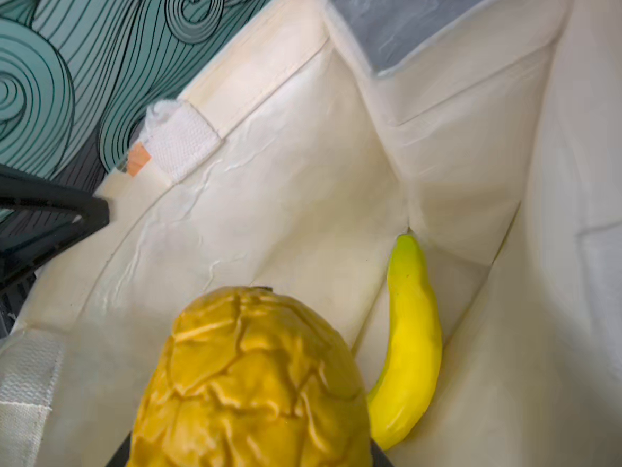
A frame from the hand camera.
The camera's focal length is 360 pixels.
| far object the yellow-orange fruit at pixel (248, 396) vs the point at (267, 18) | point at (267, 18) |
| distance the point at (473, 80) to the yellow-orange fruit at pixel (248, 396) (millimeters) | 132 |
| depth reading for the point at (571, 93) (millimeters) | 128 |
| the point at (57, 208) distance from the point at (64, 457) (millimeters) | 118 |
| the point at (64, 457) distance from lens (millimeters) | 157 |
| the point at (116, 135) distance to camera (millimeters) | 552 |
